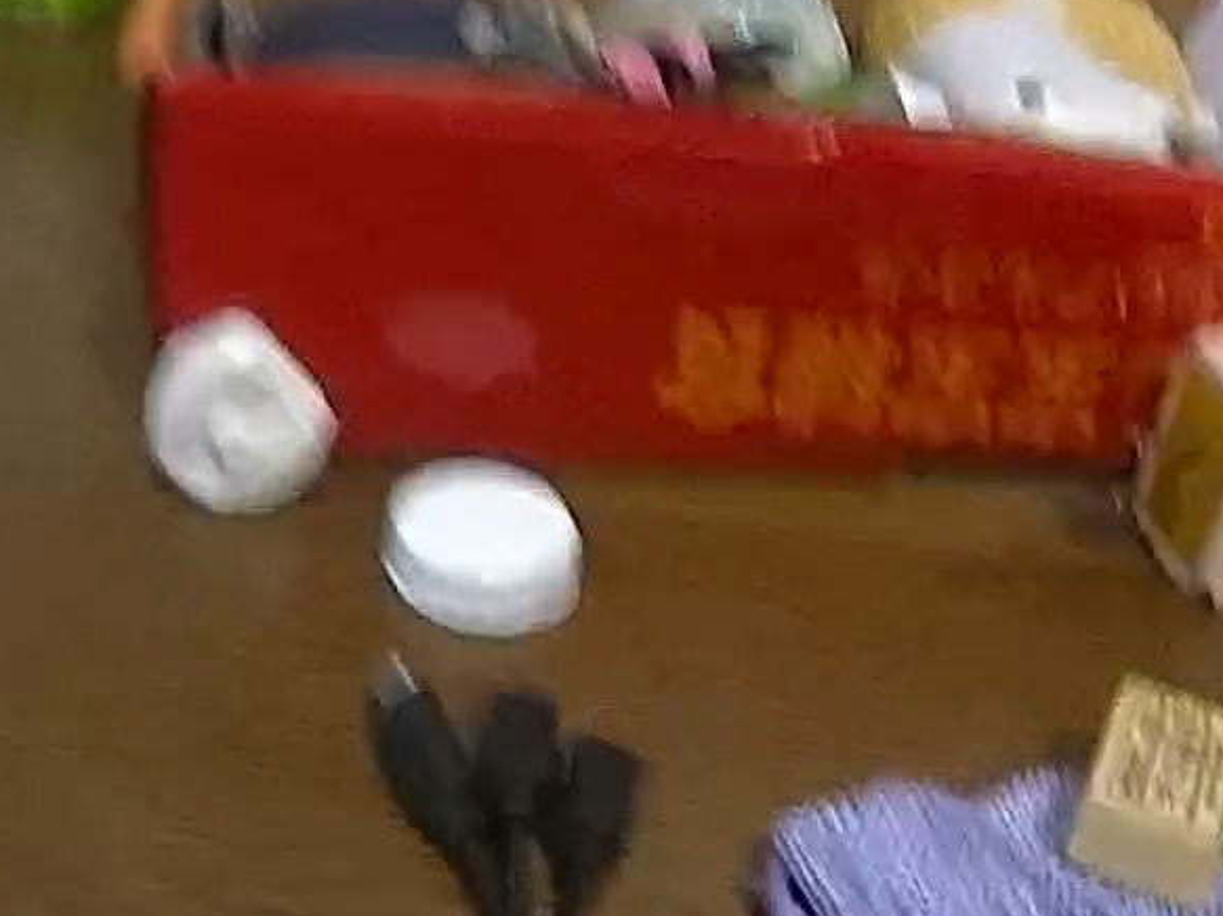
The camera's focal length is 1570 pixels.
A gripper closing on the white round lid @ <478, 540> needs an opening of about 0.030 meters.
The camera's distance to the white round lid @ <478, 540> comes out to 0.240 meters.
